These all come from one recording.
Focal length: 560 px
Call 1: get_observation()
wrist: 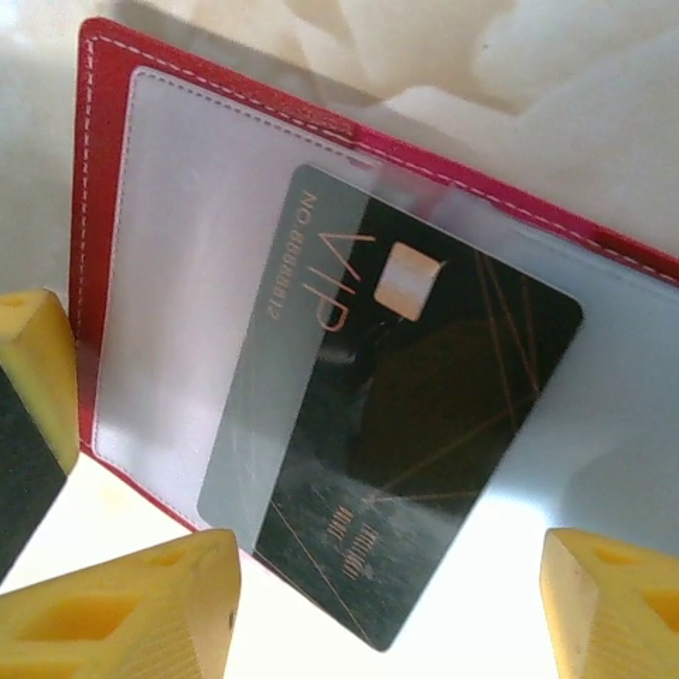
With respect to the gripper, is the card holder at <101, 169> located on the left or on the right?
left
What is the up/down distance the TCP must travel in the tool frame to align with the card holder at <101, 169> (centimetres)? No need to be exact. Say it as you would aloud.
up by six centimetres
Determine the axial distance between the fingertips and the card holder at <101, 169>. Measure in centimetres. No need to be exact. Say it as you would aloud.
five centimetres
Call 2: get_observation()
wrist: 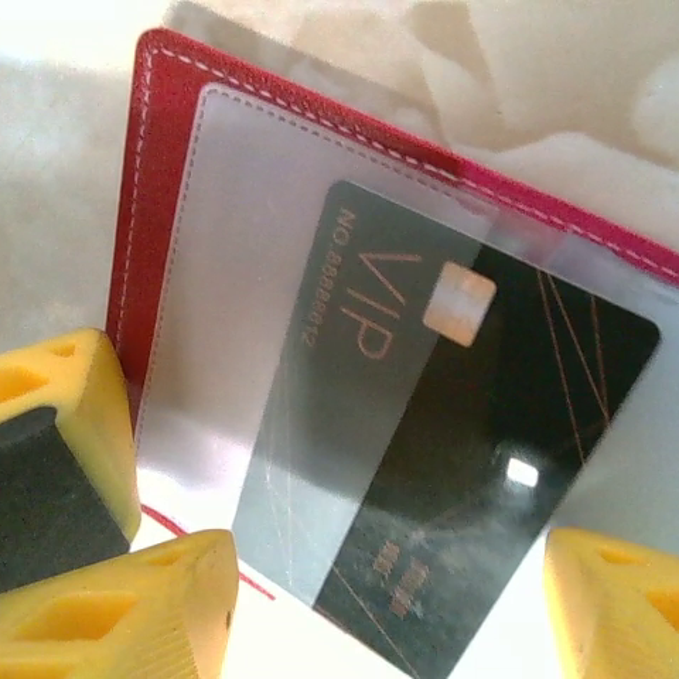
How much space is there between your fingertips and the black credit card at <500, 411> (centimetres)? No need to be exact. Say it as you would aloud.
three centimetres
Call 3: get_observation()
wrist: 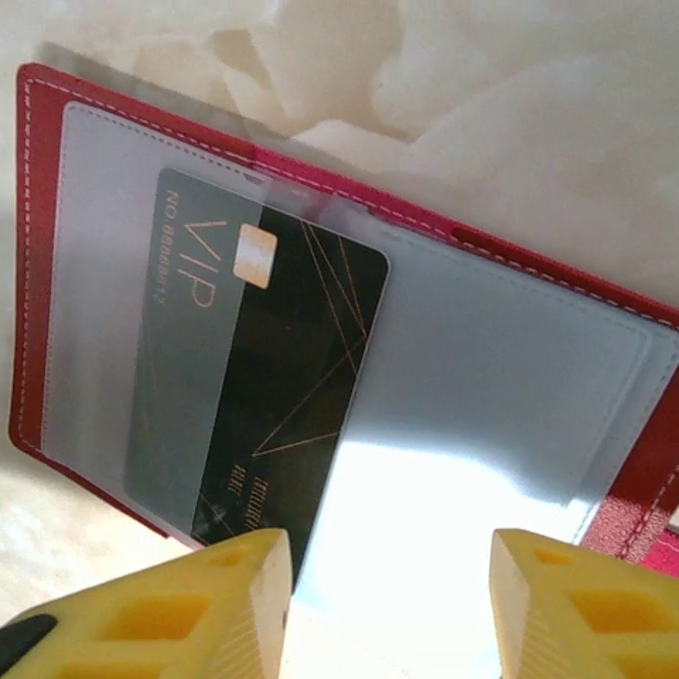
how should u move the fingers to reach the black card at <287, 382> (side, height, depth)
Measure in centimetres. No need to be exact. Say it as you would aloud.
left by two centimetres / up by two centimetres / forward by three centimetres
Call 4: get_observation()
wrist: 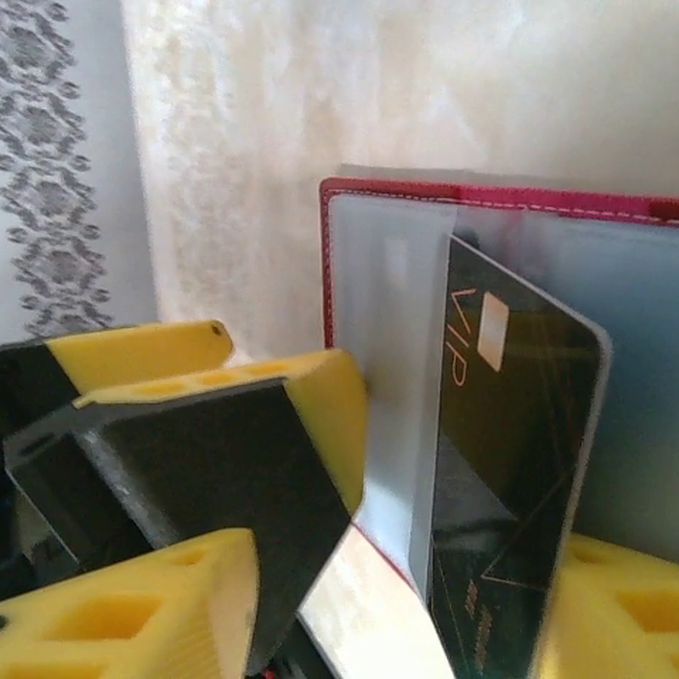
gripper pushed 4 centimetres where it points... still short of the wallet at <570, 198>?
no
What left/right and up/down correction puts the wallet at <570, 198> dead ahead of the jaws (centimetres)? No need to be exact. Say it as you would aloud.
right by three centimetres / up by five centimetres
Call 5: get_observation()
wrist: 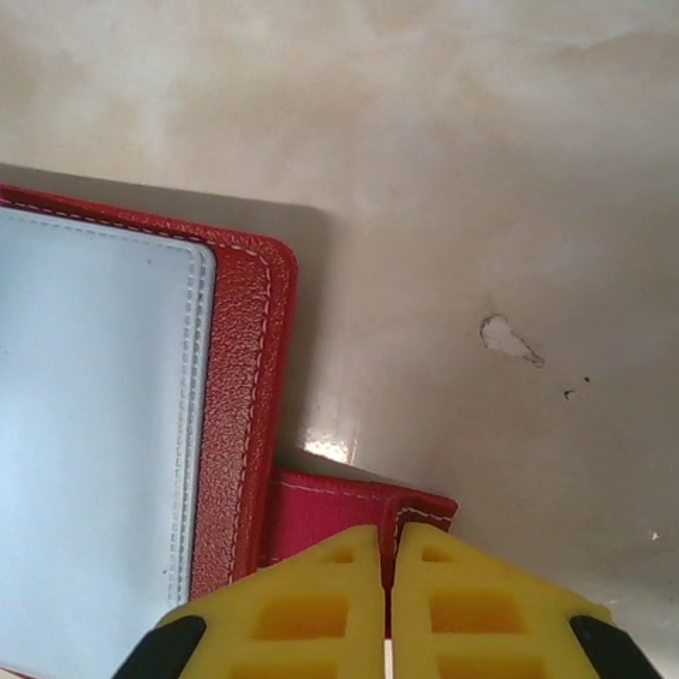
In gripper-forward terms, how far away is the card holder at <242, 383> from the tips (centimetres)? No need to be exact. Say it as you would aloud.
one centimetre
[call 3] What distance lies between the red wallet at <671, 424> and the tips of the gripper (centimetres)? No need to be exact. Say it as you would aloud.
five centimetres
